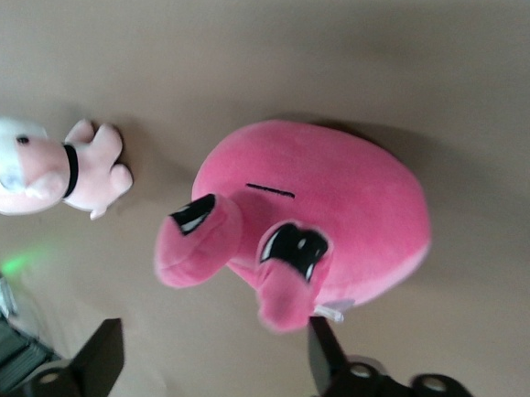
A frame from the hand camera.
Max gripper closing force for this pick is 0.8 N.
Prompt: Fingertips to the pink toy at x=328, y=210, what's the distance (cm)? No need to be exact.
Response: ~9 centimetres

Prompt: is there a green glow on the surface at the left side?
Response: Yes, there is.

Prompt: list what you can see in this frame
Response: A big pink plush, a smaller pale pink plush with a black neck band, black gripper fingers and a green light spot on a beige surface.

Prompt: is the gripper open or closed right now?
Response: It's open.

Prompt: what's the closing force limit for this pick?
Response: 0.8 N

